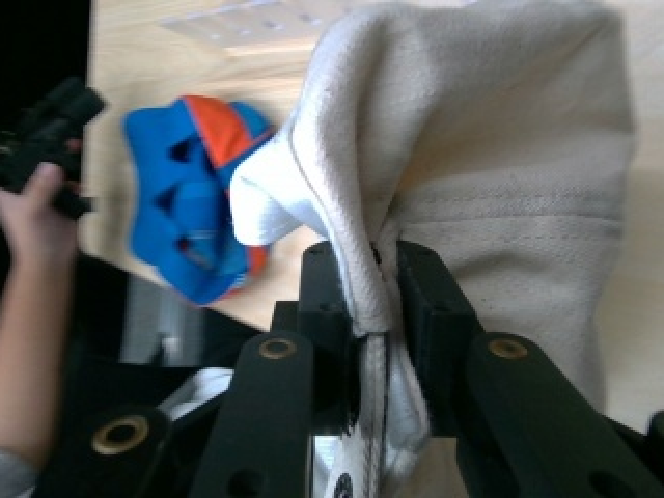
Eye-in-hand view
From where the picture was taken, the surface at (301, 233) is about 371 mm away.
Between the surface at (658, 40) and the surface at (1, 457), the one closer to the camera is the surface at (658, 40).
The surface at (328, 179) appears at a camera distance of 83 mm.
The camera's distance to the surface at (106, 119) comes out to 564 mm.
